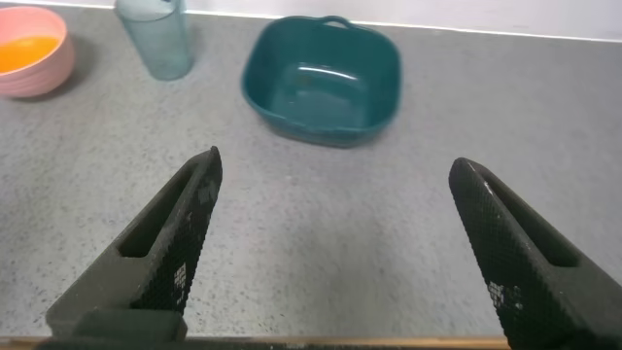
Would you say the spot at pixel (568,264) lies more than 20 centimeters from where the camera is? (yes/no)
=> No.
Tell me how far it is between the spot at pixel (440,104) and the spot at pixel (272,274). I need it in centimeters. Number only.
=> 39
Which is farther away in this picture, the spot at pixel (592,283) or the spot at pixel (481,323)?
=> spot at pixel (481,323)
Find the depth of the spot at pixel (272,274). I need it in centimeters. Number only.
=> 36
Give me the direct distance from the spot at pixel (568,264) to the spot at pixel (450,17). I need it in centimeters. Number only.
=> 67
Does the gap between the lens and the spot at pixel (595,144) exceed 80 centimeters? (yes/no)
=> No.
